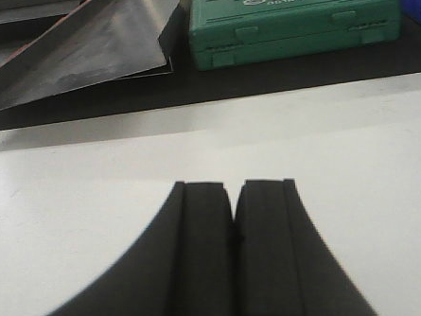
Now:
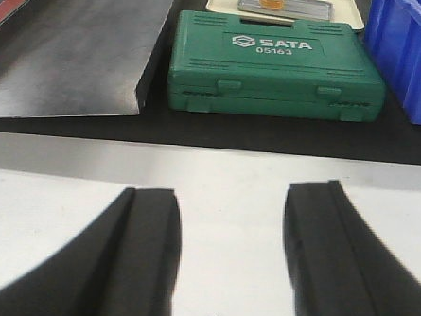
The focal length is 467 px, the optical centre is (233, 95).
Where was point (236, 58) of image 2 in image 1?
[249, 11]
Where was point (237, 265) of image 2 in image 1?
[286, 165]
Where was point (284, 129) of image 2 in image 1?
[310, 64]
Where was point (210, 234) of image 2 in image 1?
[255, 150]
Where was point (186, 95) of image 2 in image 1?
[209, 50]
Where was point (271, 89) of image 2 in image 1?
[288, 27]
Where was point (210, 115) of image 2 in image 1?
[237, 68]
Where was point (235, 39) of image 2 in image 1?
[246, 1]
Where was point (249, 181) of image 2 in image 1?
[285, 110]
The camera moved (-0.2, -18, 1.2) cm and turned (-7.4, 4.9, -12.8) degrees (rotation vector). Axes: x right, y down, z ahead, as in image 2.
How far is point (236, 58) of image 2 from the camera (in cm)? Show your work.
In image 1: (249, 11)
Lens distortion: small
Without the rotation = (249, 11) rotated by (7.4, -4.9, 12.8) degrees = (235, -51)
Disparity in y = -51 - 58 = -109 px
Pixels from centre = -51 - 95 = -146 px
Depth = (focal length · move down - pixels from centre · move ahead) / disparity = (467 · (-18) - (-146) · 1.2) / (-109) = (-8406 - (-175.2)) / (-109) = -8230.8 / (-109) = 75.5 cm
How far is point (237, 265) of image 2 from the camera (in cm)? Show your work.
In image 1: (286, 165)
Lens distortion: small
Without the rotation = (286, 165) rotated by (7.4, -4.9, 12.8) degrees = (236, 110)
Disparity in y = 110 - 265 = -155 px
Pixels from centre = 110 - 95 = 15 px
Depth = (focal length · move down - pixels from centre · move ahead) / disparity = (467 · (-18) - 15 · 1.2) / (-155) = (-8406 - 18) / (-155) = -8424 / (-155) = 54.3 cm
